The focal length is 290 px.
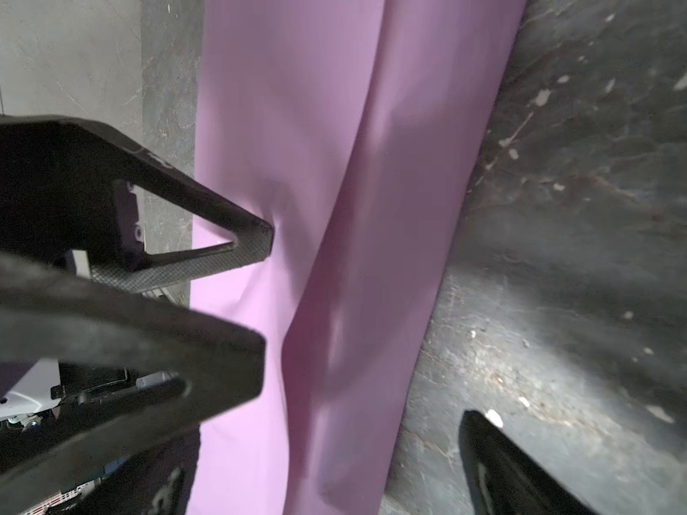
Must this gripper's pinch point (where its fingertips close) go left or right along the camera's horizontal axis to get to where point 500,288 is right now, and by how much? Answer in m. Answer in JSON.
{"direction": "right", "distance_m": 0.074}

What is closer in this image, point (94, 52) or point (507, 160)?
point (507, 160)

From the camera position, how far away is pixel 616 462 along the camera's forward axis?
0.360ft

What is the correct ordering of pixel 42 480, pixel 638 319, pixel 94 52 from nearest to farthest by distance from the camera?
pixel 42 480 < pixel 638 319 < pixel 94 52

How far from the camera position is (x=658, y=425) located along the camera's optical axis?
0.334ft

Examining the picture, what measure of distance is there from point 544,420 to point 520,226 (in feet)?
0.251

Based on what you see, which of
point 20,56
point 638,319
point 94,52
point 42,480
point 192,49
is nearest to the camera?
point 42,480

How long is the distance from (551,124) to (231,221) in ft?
0.428

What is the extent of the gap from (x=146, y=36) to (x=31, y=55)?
18.5 centimetres

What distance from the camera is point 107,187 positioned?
0.105 metres

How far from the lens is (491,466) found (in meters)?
0.076

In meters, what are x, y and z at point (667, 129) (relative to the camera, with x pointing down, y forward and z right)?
(-0.038, 0.095, 0.102)

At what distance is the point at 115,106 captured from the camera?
0.531 meters

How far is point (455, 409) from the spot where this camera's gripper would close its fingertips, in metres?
0.086

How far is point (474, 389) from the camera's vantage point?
0.468ft

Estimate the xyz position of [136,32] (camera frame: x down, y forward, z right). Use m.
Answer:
(-0.392, 0.521, -0.385)

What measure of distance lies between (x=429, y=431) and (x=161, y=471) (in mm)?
135

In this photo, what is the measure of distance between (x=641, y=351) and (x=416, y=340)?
0.082 metres

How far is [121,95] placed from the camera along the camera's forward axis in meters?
0.533

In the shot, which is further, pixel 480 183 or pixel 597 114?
pixel 480 183

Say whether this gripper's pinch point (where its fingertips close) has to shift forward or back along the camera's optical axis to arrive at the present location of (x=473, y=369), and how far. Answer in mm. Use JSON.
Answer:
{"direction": "forward", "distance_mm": 48}

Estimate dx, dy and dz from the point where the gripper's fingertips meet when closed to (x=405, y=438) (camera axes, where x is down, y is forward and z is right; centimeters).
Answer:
(5.0, 7.8, 4.1)

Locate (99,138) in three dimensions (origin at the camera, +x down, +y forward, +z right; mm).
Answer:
(-40, 99, -86)

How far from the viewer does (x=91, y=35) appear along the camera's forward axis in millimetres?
482

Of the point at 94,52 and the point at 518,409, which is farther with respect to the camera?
the point at 94,52

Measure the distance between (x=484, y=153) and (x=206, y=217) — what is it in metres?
0.122

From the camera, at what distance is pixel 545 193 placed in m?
0.117
